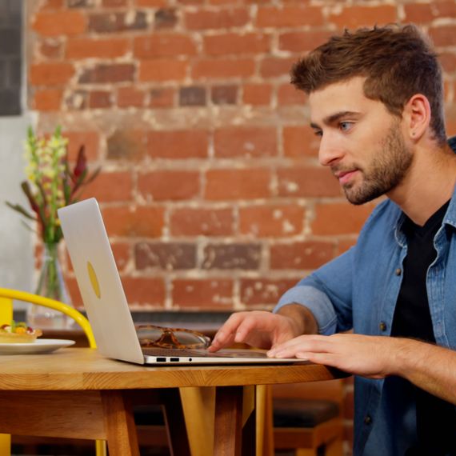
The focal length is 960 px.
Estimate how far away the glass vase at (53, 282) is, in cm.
279.5
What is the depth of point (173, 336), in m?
1.56
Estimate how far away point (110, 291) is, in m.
1.40
